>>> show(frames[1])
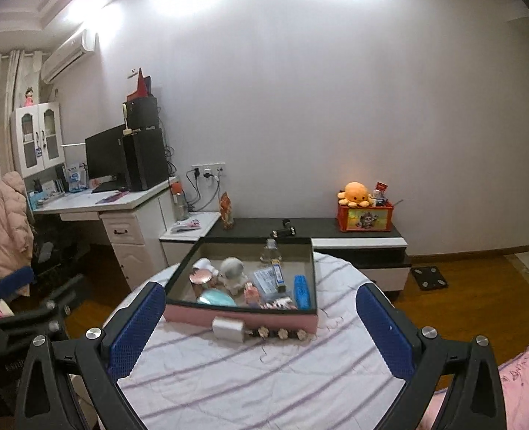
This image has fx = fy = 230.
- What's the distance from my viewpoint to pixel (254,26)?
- Approximately 109.8cm
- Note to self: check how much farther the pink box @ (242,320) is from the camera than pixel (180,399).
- Approximately 11.5cm
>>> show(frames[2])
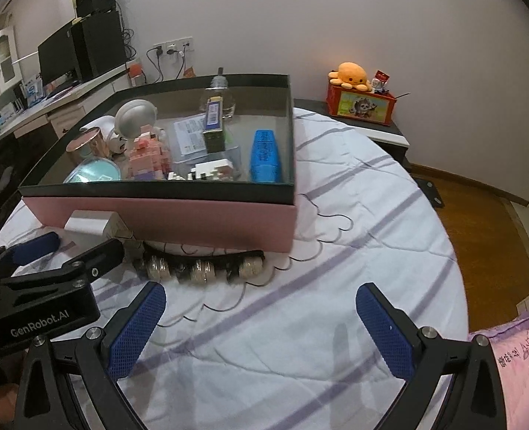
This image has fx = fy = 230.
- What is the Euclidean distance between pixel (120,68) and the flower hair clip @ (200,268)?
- Approximately 133.4cm
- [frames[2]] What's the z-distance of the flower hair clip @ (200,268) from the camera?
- Approximately 14.1cm
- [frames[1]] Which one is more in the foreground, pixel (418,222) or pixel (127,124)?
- Pixel (127,124)
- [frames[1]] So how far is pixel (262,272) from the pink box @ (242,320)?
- Approximately 12.9cm
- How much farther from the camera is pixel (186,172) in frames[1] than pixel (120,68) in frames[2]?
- 66.5cm
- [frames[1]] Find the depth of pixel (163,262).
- Approximately 134.5cm
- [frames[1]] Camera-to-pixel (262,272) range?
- Approximately 45.2cm
